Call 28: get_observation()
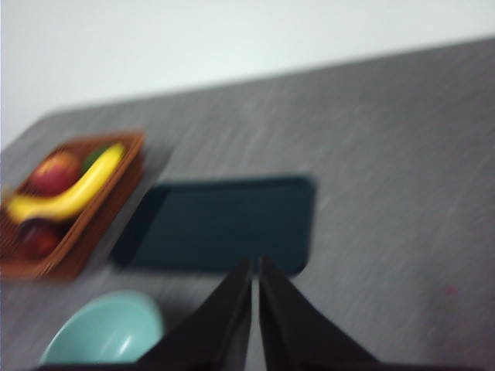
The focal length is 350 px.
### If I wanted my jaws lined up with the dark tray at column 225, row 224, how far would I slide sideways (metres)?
Left by 0.037 m

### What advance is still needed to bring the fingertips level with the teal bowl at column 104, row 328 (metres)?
About 0.173 m

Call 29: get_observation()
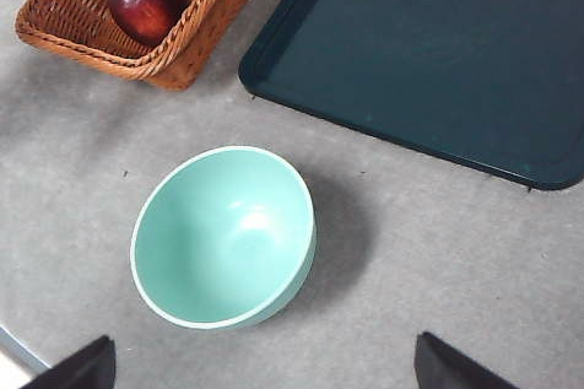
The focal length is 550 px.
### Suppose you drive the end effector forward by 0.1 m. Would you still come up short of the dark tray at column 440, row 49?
Yes

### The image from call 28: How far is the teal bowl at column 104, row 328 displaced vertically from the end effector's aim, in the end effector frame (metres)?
Down by 0.192 m

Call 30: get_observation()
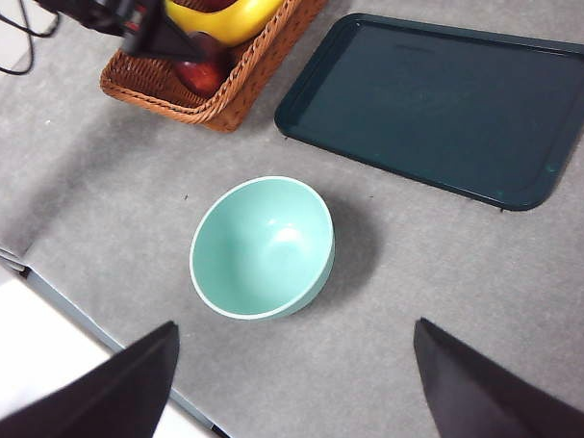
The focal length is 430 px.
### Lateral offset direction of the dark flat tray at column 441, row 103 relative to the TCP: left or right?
Right

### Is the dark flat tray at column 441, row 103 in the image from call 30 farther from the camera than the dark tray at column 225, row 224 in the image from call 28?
No

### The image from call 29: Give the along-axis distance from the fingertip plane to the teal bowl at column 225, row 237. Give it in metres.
About 0.249 m

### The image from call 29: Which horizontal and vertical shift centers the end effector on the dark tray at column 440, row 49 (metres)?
Right by 0.124 m / up by 0.042 m

